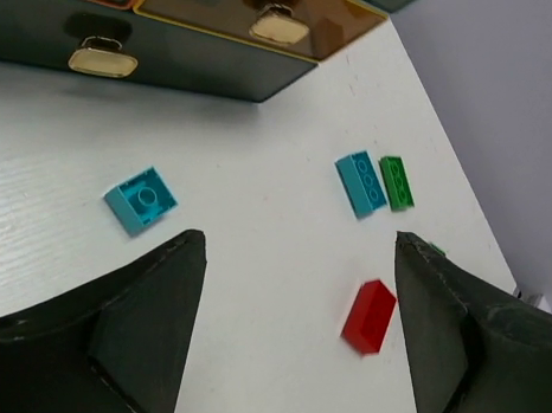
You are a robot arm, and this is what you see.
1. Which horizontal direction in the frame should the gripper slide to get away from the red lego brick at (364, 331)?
left
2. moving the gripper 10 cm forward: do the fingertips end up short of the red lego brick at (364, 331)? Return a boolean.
false
